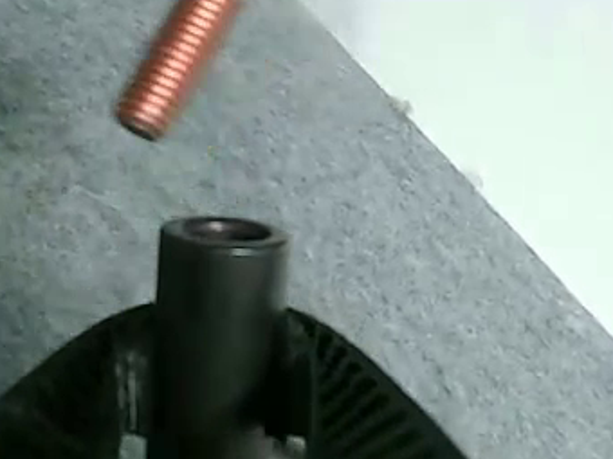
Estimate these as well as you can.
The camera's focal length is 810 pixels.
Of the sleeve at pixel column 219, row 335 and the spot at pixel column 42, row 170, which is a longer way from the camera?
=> the spot at pixel column 42, row 170
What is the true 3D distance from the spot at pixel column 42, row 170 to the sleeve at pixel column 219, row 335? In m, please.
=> 0.190 meters
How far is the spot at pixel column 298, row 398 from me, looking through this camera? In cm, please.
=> 11.6 centimeters
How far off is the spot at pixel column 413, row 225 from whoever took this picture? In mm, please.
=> 417 millimeters
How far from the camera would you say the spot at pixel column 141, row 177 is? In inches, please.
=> 12.4 inches
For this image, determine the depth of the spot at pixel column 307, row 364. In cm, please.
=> 11.8 centimeters
